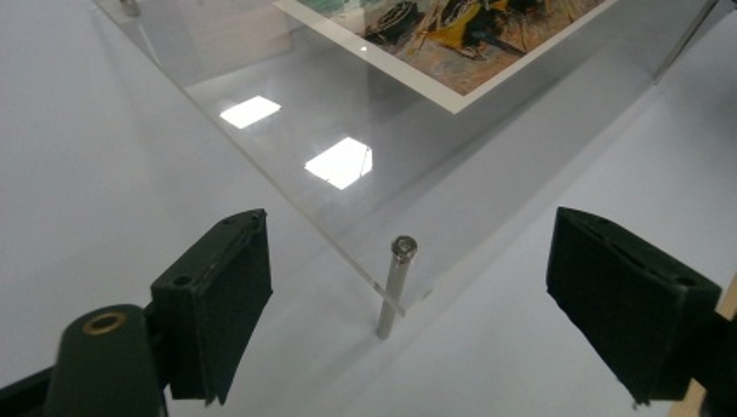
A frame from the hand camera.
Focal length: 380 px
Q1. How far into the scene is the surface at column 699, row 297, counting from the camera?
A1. About 62 mm

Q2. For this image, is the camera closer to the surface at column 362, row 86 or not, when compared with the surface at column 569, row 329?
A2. No

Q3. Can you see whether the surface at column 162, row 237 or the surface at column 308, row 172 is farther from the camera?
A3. The surface at column 308, row 172

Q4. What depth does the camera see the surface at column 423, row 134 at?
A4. About 224 mm

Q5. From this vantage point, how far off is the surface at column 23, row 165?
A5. About 166 mm

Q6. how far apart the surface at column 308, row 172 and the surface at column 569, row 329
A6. About 153 mm

